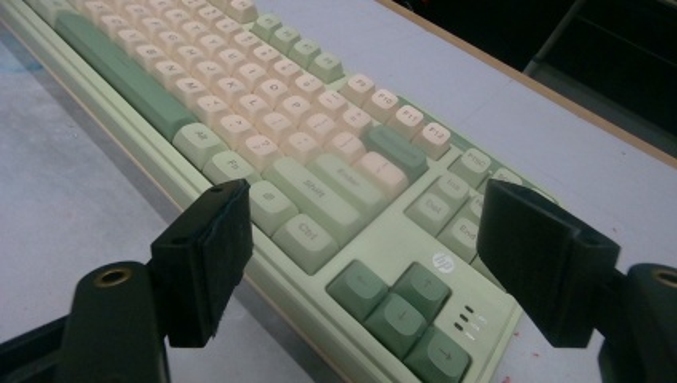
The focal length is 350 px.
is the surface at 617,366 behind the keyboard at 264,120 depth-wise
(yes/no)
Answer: No
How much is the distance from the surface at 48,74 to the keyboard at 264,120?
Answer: 14.1 centimetres
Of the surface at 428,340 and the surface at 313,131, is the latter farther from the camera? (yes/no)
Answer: Yes
